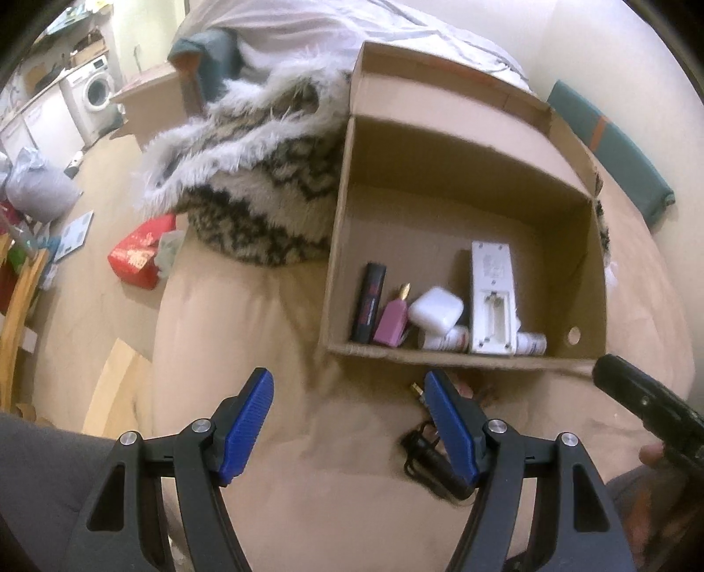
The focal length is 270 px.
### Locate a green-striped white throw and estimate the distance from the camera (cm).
I'd need a view that shows the green-striped white throw, and this one doesn't.

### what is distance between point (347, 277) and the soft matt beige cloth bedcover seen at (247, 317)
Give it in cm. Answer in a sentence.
Point (347, 277) and the soft matt beige cloth bedcover seen at (247, 317) sit about 10.8 cm from each other.

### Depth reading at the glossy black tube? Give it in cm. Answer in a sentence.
From the viewpoint of this photo, the glossy black tube is 25.6 cm away.

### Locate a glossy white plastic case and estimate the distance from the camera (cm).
(436, 310), 23.5 cm

